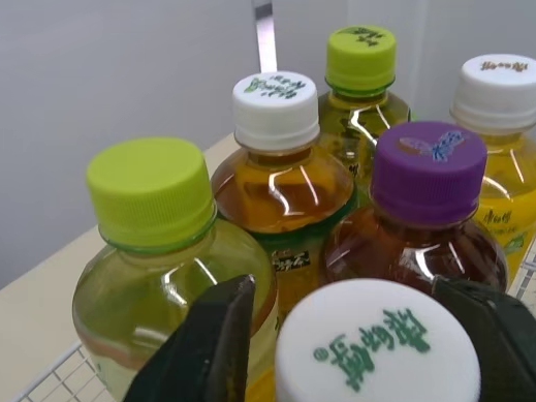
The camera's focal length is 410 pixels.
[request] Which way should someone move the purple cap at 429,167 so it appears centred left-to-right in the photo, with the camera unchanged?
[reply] left
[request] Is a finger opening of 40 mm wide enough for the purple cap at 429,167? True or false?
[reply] true
